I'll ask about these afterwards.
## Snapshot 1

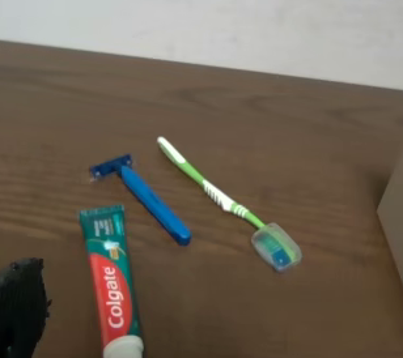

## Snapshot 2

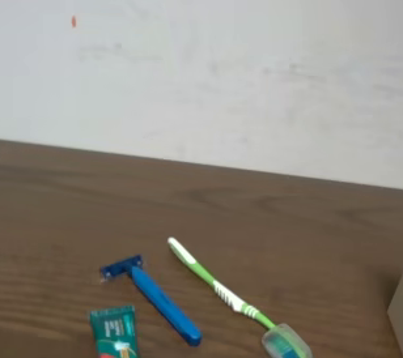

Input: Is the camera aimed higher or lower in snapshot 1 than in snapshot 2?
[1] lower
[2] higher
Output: [1] lower
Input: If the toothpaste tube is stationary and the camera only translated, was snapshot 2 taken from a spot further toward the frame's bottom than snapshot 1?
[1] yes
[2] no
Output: [2] no
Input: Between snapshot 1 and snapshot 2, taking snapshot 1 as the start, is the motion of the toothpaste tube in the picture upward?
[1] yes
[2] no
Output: [2] no
